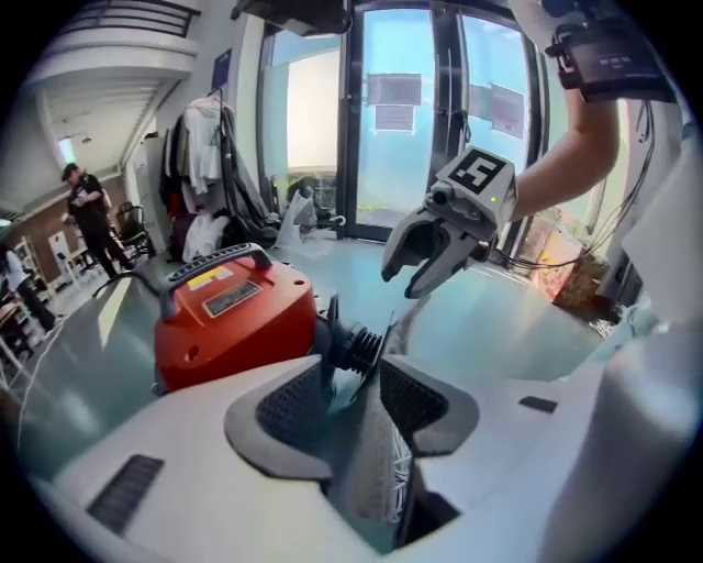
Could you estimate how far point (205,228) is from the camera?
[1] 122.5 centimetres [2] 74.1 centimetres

[1]

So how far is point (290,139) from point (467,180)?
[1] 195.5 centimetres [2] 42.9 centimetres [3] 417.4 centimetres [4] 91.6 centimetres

[1]

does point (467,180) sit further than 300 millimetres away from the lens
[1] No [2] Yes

[1]

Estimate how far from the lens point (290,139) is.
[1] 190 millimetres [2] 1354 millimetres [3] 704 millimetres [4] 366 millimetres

[2]

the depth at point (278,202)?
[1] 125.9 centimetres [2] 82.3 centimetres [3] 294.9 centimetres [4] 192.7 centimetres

[4]

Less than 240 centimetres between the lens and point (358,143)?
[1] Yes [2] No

[1]

